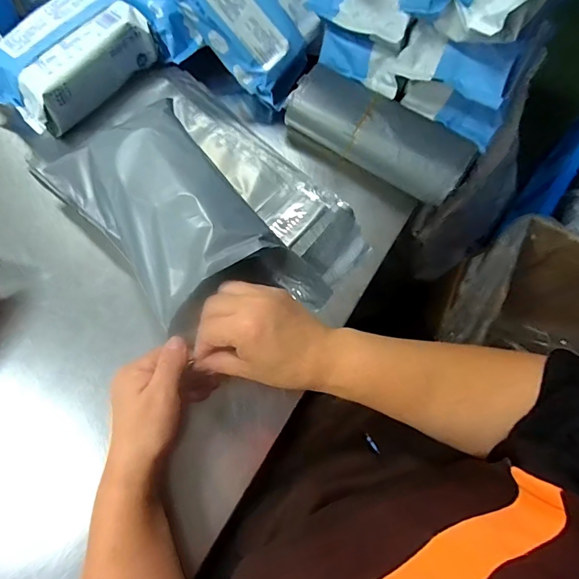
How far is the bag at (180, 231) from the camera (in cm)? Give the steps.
Endpoints: (142, 107), (317, 308)
Physical span ≈ 26.0 cm
Apparent span = √((317 - 142)² + (308 - 107)²) = 267 px
Focal length ≈ 420 px
Distance from the camera = focal length · physical span / apparent span = 420 · 26.0 / 267 = 40.9 cm
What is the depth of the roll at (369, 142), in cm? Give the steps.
Endpoints: (296, 87), (461, 179)
Physical span ≈ 21.2 cm
Apparent span = √((461 - 296)² + (179 - 87)²) = 189 px
Distance from the camera = focal length · physical span / apparent span = 420 · 21.2 / 189 = 47.1 cm
